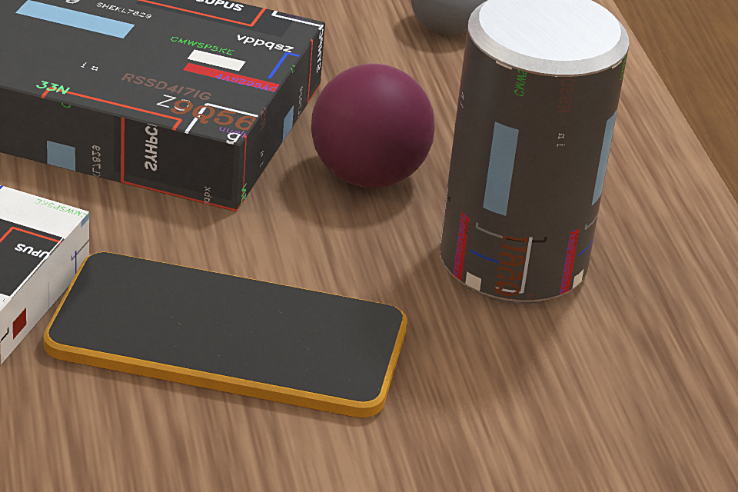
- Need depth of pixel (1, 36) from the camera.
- 92 cm.
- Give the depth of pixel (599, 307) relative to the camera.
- 85 cm.
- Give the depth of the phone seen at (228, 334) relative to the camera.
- 81 cm.
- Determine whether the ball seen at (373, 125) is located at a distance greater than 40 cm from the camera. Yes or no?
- Yes.
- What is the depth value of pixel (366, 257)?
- 87 cm.
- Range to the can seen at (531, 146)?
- 80 cm.
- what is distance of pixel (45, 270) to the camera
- 81 cm.
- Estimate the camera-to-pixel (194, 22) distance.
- 95 cm.
